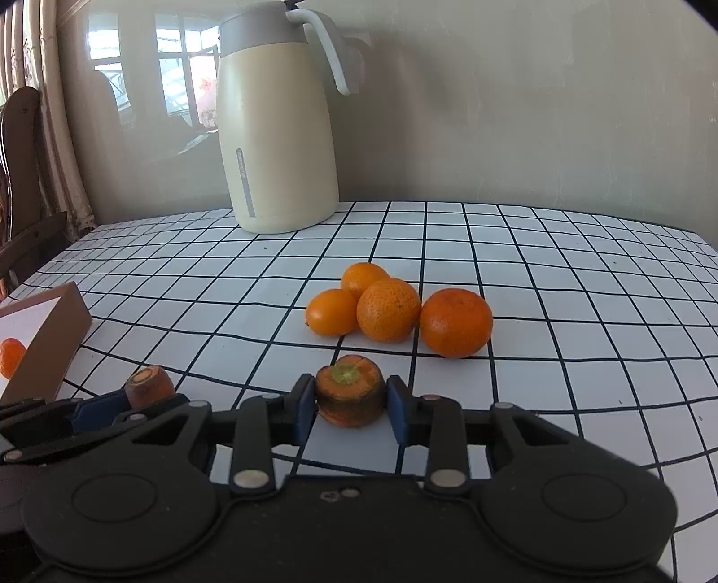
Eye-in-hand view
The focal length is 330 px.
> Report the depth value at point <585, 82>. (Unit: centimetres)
28.4 cm.
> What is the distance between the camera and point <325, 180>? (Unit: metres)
0.361 m.
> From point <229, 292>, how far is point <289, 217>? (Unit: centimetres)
12.1 cm.
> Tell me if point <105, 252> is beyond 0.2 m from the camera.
Yep.
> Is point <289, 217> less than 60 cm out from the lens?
Yep.
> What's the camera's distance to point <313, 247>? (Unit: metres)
0.330 m.
